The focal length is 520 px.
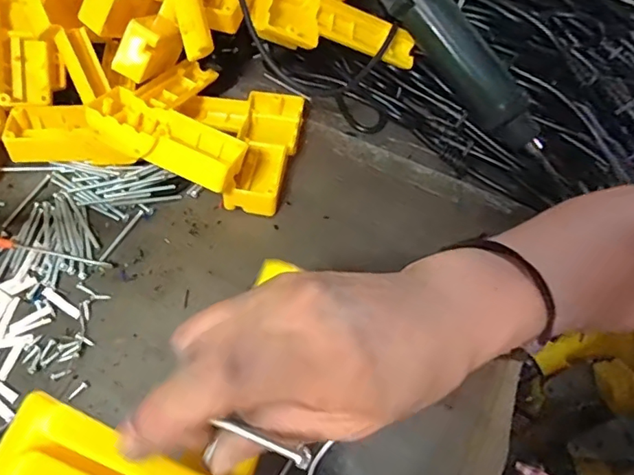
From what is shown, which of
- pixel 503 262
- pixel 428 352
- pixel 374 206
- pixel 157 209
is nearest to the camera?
pixel 428 352

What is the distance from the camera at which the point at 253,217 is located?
1.341 ft

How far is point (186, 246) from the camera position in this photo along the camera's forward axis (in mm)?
386

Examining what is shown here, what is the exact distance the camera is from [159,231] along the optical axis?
0.389 m

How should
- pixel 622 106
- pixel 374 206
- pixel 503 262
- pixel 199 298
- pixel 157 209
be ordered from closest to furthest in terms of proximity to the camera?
pixel 503 262
pixel 199 298
pixel 157 209
pixel 374 206
pixel 622 106

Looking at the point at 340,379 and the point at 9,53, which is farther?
the point at 9,53

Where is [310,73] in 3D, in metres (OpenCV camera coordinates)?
(-0.009, -0.157, 0.500)

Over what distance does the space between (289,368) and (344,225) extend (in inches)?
10.60

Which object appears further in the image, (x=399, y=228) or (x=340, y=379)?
(x=399, y=228)

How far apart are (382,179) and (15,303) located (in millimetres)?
304

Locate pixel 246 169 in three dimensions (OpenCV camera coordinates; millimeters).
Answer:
(-59, -56, 423)

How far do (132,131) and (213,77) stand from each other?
5.28 inches

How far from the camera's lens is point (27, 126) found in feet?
1.341

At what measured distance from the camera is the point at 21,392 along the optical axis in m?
0.304

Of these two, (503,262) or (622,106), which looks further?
(622,106)

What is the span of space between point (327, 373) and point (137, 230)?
266 mm

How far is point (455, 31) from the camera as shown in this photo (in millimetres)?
444

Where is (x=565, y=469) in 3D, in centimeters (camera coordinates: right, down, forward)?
(43.0, 41.2, 104.7)

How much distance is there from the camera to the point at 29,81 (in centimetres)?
42.3

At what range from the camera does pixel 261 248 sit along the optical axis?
394 millimetres

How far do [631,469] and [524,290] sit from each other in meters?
0.947

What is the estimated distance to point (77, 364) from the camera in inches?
12.61

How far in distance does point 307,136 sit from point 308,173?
0.041 m
